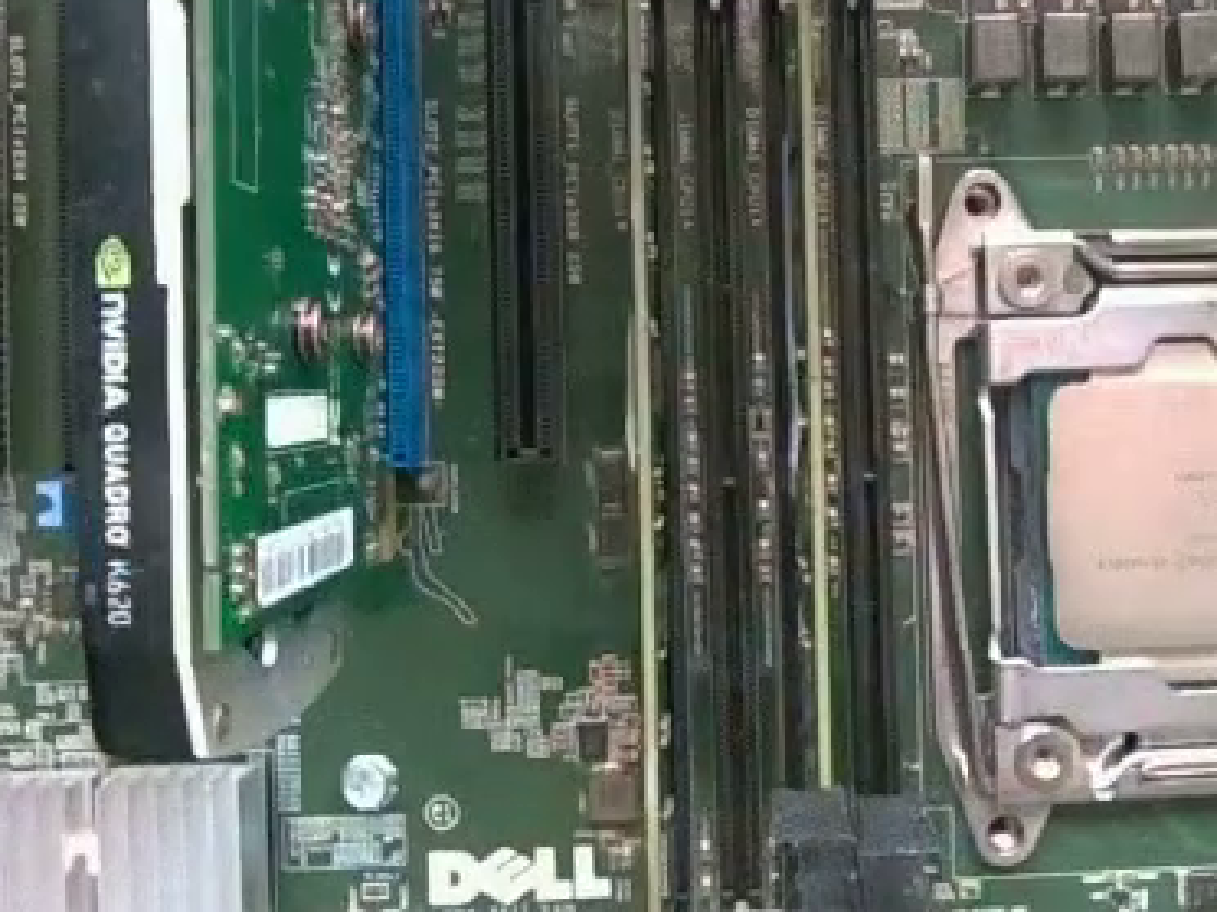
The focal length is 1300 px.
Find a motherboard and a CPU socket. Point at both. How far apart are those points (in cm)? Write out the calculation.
Motherboard: at (747, 207), depth ≈ 19.1 cm
CPU socket: at (1189, 580), depth ≈ 18.8 cm
Gap in the image plane ≈ 8.4 cm
Depth gap = 19.1 − 18.8 = 0.3 cm
Distance = √(gap in the image plane² + depth gap²) = √(8.4² + 0.3²) = 8.4 cm
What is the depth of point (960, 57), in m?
0.196
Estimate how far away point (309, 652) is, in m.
0.155
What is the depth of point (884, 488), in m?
0.191
